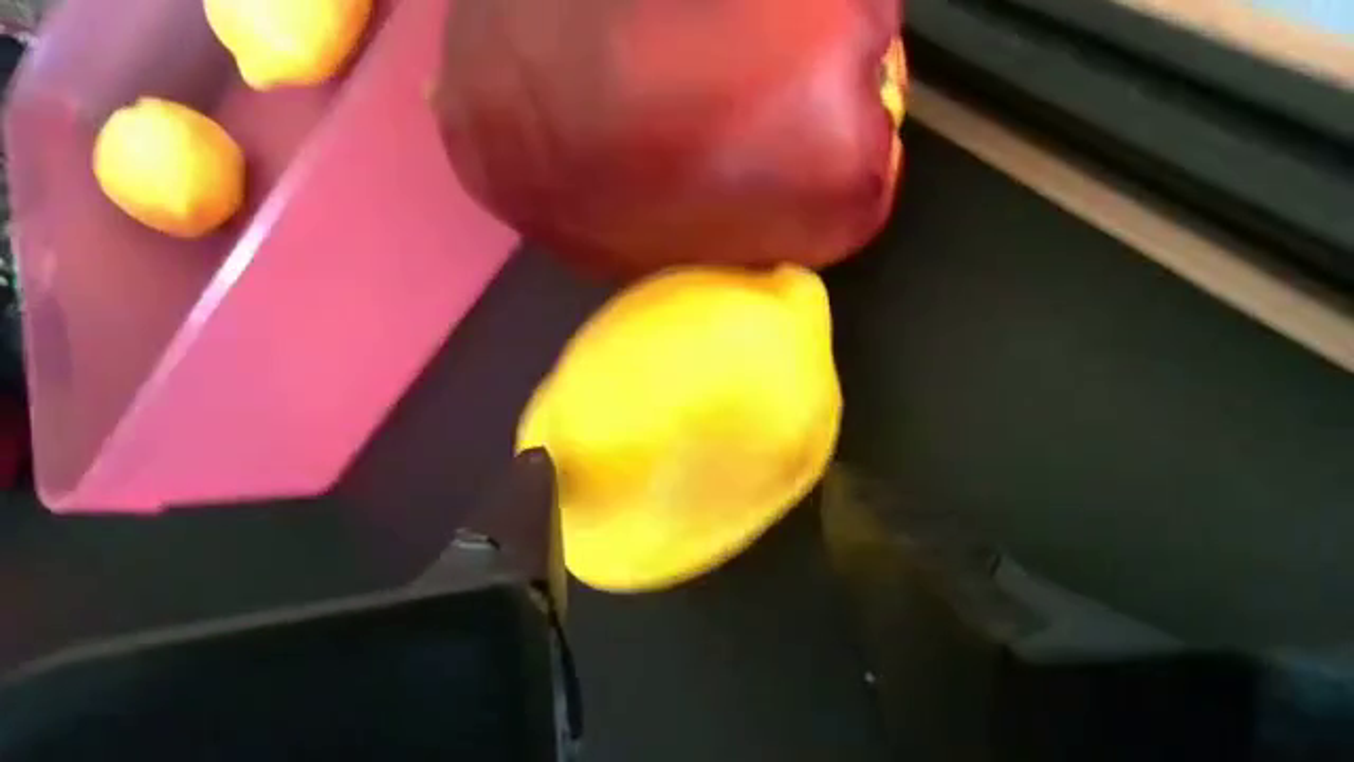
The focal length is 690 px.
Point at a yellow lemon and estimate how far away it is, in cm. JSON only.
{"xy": [684, 409], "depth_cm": 10.8}
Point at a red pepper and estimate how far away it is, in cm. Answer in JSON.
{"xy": [669, 128], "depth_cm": 10.1}
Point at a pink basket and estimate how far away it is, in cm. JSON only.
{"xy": [233, 348], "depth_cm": 17.2}
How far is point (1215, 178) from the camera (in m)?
0.099
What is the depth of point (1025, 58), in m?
0.117
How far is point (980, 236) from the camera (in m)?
0.130
